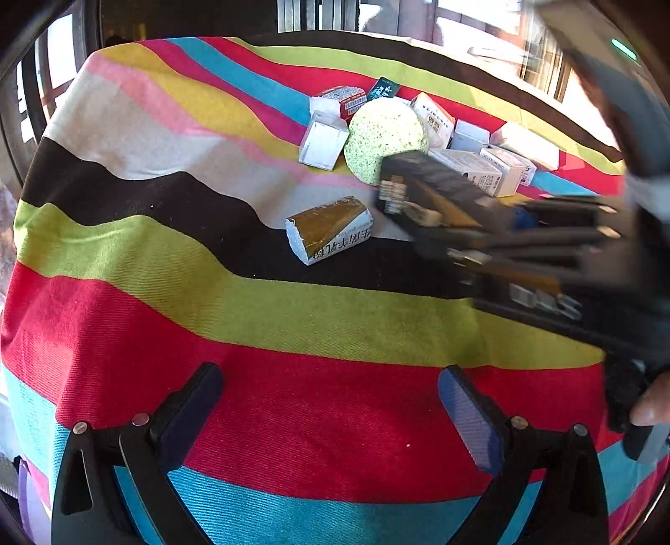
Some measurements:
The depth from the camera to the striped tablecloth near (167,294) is 11 centimetres.
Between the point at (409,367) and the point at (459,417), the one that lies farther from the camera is the point at (409,367).
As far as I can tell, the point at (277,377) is 11 centimetres from the camera.
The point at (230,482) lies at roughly 8 centimetres from the camera.
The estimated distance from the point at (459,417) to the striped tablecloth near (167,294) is 15 centimetres.
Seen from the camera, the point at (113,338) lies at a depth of 8 centimetres.
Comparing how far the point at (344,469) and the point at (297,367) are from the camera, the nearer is the point at (344,469).
